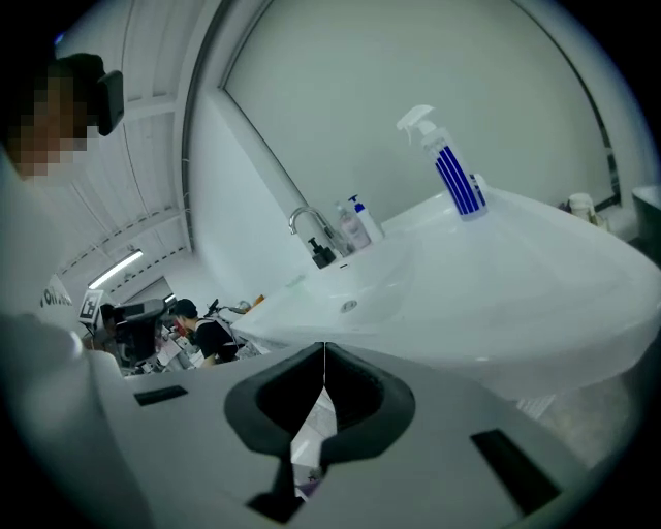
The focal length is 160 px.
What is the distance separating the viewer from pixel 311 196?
856 mm

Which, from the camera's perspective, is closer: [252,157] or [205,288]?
[252,157]

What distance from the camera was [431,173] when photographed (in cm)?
48.7

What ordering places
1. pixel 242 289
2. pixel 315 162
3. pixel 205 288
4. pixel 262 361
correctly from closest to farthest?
pixel 262 361
pixel 315 162
pixel 242 289
pixel 205 288

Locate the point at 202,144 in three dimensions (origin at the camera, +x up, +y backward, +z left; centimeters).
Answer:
(109.6, -94.8, 111.5)

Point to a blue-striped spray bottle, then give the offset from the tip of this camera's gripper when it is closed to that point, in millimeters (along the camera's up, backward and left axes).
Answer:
(452, 170), offset (223, -100, -229)

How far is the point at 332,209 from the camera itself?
2.710 feet

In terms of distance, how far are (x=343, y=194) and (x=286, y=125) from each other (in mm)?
538

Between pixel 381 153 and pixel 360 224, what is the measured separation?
34.9 cm

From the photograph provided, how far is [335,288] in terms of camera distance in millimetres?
647

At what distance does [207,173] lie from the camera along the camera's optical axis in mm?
1114

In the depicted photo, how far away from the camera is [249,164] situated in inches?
30.24

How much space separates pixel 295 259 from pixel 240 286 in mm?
1523

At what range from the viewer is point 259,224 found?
99.0cm

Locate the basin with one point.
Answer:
(466,278)

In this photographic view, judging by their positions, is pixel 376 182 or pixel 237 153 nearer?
pixel 376 182

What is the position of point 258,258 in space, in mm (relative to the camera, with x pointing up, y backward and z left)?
(64, -1237, 575)

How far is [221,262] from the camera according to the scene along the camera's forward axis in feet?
6.71

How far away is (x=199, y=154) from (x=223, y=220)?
72.9 centimetres
